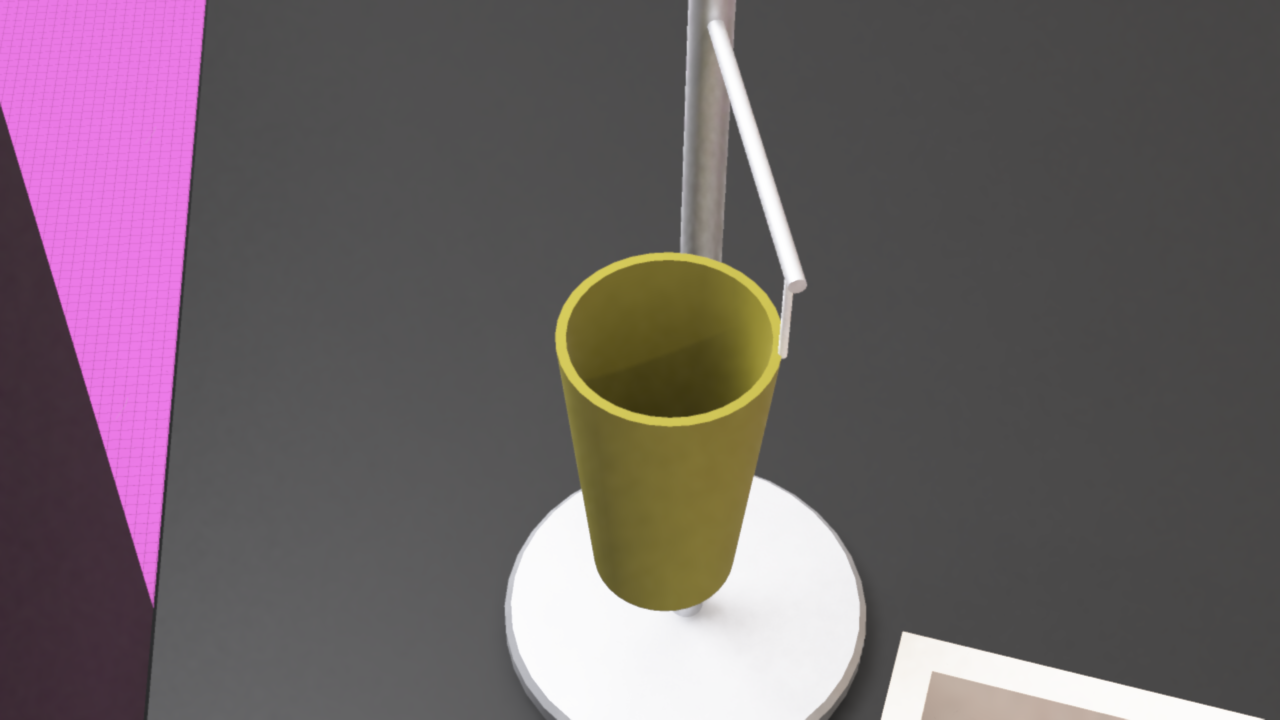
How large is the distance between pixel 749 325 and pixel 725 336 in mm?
15

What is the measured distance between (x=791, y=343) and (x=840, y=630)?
0.170 metres

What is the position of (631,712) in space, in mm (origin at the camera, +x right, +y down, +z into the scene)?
(-3, 143, 867)

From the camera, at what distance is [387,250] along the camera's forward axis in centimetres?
104.9

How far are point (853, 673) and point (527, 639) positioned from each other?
136 millimetres

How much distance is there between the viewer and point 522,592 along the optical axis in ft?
2.967

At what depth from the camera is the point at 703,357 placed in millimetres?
655

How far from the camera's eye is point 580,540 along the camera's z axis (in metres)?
0.922

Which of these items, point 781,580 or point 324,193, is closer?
point 781,580

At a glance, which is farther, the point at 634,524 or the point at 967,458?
the point at 967,458

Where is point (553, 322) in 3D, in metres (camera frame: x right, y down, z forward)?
(-0.041, -0.018, 1.020)

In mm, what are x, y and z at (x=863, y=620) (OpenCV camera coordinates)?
(94, 110, 899)

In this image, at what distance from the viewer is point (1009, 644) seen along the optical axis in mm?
906

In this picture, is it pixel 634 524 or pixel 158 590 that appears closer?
pixel 634 524

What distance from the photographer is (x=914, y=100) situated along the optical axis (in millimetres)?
1121

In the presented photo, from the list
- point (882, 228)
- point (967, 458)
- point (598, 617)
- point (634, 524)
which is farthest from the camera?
point (882, 228)

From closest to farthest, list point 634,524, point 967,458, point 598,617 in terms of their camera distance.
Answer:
point 634,524
point 598,617
point 967,458

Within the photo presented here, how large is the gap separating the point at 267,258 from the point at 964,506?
359 millimetres

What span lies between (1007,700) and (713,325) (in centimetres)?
14.3

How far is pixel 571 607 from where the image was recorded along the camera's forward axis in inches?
35.42

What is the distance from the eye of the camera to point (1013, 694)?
63.9 cm

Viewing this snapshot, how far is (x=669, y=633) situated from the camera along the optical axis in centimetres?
89.2
